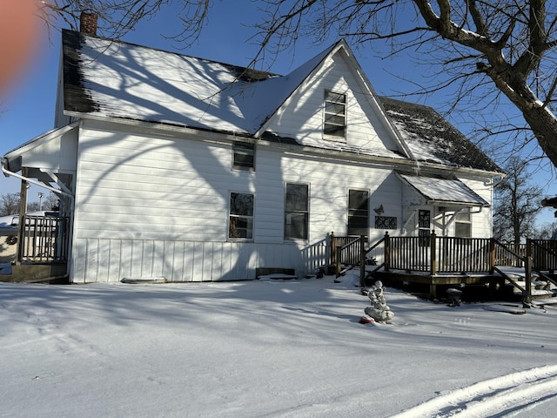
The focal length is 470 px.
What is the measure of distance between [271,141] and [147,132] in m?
3.59

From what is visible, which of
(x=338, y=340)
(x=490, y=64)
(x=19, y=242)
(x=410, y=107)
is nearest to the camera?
(x=338, y=340)

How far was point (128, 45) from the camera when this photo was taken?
55.7ft

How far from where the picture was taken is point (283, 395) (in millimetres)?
3836

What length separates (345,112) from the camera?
1563cm

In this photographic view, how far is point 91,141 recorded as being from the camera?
11883 mm

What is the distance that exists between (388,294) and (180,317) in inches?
238

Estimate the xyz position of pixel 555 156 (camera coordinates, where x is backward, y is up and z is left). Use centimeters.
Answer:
(-912, 102, -539)

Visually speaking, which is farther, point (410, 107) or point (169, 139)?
point (410, 107)

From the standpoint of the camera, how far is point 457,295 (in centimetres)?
1095

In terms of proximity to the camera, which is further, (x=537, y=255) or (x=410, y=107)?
(x=410, y=107)

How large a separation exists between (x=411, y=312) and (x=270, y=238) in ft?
18.4

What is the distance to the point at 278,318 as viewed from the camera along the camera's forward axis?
7.36 metres

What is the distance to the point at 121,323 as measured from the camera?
6.18m

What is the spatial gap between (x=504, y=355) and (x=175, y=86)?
41.9 feet

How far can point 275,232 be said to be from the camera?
559 inches

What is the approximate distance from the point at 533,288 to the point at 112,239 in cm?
1101

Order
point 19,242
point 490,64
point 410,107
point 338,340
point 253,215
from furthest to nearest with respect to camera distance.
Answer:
point 410,107
point 253,215
point 19,242
point 490,64
point 338,340

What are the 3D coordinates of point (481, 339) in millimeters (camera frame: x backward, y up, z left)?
(-6863, -1904, -2973)

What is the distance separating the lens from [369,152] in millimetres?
15422

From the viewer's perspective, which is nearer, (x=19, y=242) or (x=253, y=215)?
(x=19, y=242)

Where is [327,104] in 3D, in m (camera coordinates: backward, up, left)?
(-15.45, 3.45, -1.62)

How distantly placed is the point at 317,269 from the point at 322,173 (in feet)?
10.0
